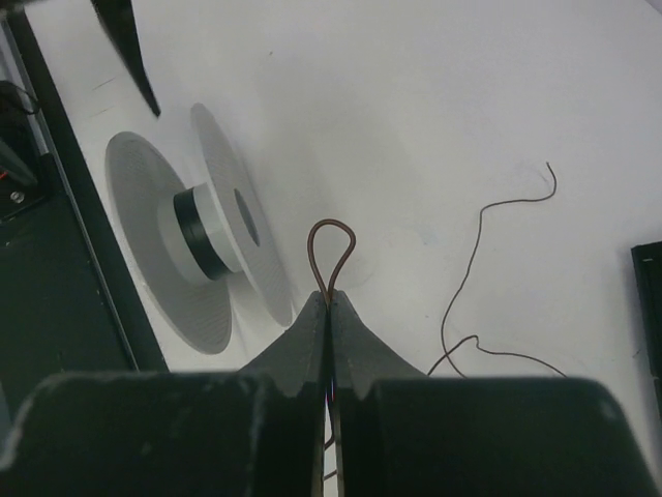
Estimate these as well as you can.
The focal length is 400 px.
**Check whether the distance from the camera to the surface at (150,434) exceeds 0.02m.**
yes

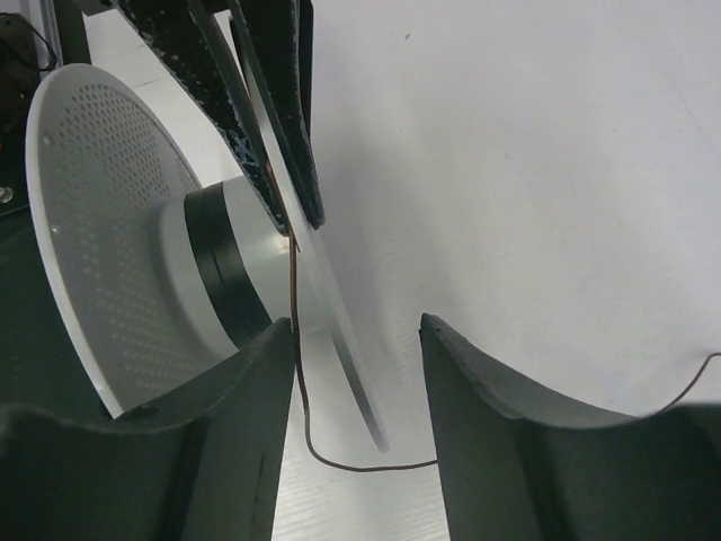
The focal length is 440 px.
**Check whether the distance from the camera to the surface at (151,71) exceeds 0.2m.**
yes

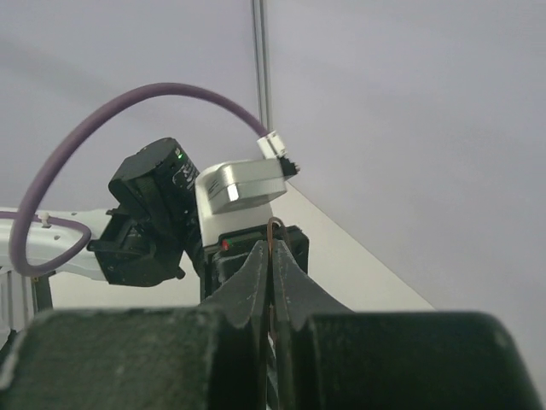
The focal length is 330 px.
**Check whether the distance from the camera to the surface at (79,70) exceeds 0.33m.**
yes

